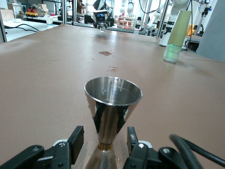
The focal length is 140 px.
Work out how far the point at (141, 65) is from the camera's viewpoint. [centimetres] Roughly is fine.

57 cm.

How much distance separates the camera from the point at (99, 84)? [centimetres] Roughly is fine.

13 cm.

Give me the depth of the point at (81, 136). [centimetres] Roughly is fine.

15 cm.

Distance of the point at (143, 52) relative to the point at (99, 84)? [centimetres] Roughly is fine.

73 cm.

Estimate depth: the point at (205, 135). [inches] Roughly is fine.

10 in.

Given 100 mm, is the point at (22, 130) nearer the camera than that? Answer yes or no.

No.

